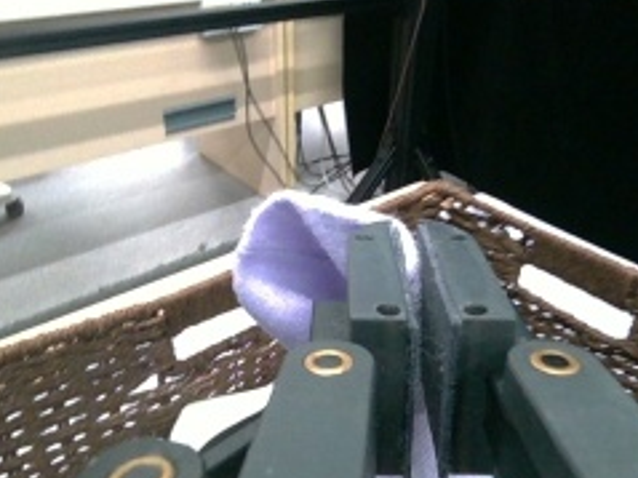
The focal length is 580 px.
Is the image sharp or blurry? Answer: Somewhat blurry and low-resolution.
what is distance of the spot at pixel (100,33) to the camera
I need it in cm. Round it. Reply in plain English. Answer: The camera is separated from the spot at pixel (100,33) by 110 centimetres.
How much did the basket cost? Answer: Can't tell from the photo.
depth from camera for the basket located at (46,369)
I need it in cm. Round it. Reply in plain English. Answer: The basket located at (46,369) lies at roughly 30 centimetres from the camera.
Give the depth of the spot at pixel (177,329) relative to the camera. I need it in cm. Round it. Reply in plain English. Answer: From the look of it, the spot at pixel (177,329) is 34 centimetres from the camera.
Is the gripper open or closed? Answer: The gripper is closed, or nearly so, with fabric pinched between its fingers.
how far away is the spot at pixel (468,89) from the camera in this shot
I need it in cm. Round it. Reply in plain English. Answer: Looking through the camera, the spot at pixel (468,89) is about 162 centimetres away.
